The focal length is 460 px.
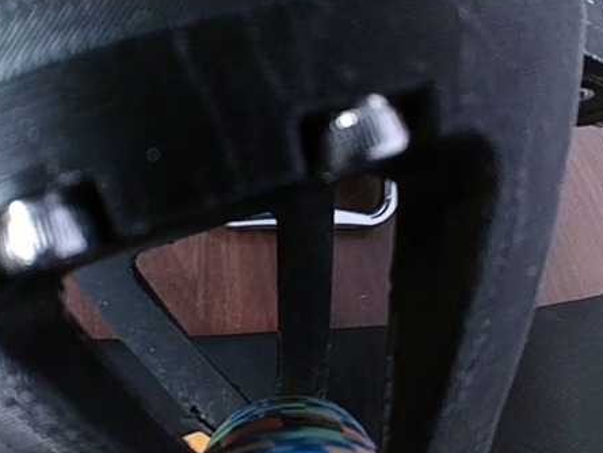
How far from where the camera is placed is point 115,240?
0.029 metres

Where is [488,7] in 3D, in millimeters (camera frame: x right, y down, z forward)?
(14, -16, 30)

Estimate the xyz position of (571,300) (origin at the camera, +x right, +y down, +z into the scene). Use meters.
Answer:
(0.173, 0.047, 0.259)

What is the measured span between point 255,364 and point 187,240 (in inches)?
2.63

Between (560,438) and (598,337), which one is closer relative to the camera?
(560,438)

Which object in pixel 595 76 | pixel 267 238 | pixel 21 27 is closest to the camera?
pixel 21 27

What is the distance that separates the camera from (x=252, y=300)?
0.679 ft

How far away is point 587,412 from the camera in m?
0.210

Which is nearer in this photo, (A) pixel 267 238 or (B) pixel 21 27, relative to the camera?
(B) pixel 21 27

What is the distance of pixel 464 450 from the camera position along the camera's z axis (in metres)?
0.042

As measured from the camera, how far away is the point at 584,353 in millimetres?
228

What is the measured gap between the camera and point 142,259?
0.660 feet

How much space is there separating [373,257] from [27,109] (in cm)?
22.1

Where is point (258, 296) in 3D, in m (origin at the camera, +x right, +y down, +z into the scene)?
(-0.020, 0.032, 0.209)

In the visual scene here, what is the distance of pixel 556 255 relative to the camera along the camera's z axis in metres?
0.274

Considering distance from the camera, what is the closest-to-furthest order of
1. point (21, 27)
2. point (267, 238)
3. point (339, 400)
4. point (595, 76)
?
point (21, 27) < point (595, 76) < point (339, 400) < point (267, 238)

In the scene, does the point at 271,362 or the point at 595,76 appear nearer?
the point at 595,76

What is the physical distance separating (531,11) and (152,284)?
19.2cm

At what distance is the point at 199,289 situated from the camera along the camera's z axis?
203 millimetres

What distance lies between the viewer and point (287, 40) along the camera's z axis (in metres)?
0.027

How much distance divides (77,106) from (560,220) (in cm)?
33.3

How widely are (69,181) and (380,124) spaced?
2.1cm
